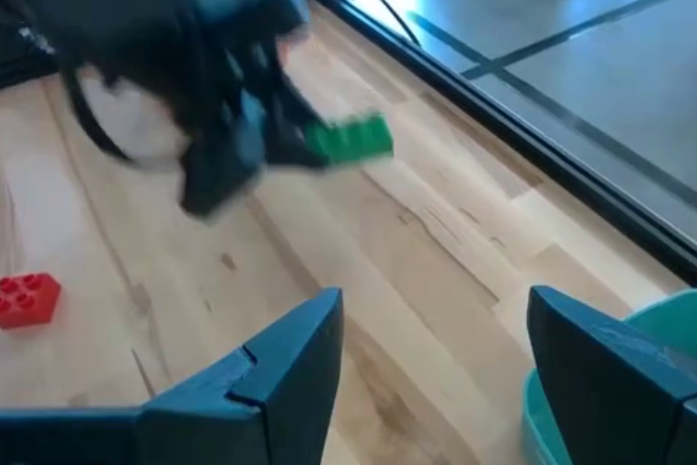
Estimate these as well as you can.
Turning the picture a quarter turn counterclockwise, is the green block at (355,140) then below or above the red block at (22,305)? -> Above
If the green block at (355,140) is towed to the right on screen, is it being pulled toward the red block at (22,305)? -> No
